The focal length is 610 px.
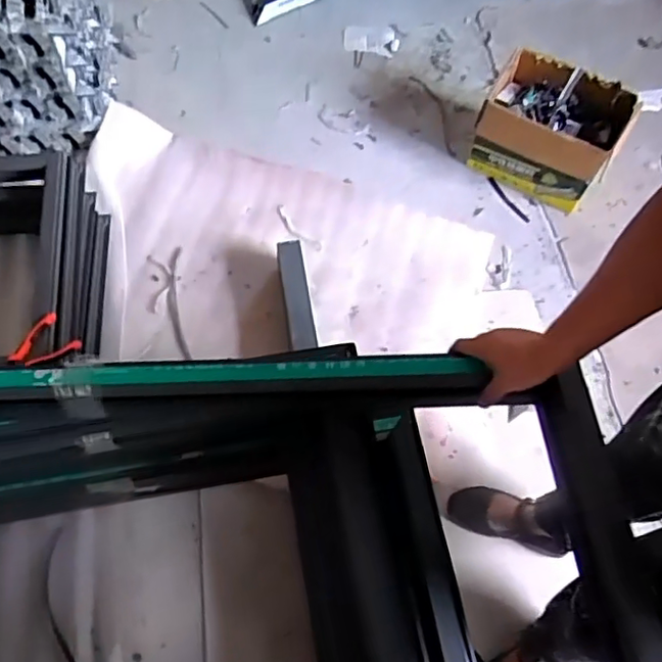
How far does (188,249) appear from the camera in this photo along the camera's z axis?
1.569 meters

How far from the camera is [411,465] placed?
1.045 m

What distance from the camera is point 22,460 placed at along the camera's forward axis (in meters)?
0.851

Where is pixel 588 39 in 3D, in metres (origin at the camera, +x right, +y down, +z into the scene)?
(0.809, -0.914, 1.927)

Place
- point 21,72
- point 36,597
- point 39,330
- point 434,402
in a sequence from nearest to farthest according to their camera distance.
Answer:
1. point 434,402
2. point 39,330
3. point 36,597
4. point 21,72

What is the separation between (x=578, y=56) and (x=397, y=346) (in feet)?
3.944

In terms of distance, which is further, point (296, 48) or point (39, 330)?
point (296, 48)

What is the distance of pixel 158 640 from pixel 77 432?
2.045 ft

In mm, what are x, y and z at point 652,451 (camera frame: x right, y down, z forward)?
(433, 162, 830)

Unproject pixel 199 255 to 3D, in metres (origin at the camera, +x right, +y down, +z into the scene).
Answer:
(-0.334, -0.191, 1.564)

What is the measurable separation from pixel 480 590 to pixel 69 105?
60.12 inches

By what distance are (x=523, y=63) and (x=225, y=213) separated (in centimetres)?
87.1

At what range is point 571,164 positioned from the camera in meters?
1.532

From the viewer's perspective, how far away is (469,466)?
1.330 meters

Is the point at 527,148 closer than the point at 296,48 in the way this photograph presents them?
Yes

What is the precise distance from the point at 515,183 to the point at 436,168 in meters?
0.217

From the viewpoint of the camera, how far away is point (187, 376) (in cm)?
71.7

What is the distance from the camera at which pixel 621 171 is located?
165.4 centimetres

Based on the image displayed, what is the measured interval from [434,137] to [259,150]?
0.498 meters

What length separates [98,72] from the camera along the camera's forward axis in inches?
66.85

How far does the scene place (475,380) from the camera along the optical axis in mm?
716

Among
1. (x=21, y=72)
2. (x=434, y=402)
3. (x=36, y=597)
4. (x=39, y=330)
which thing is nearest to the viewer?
(x=434, y=402)
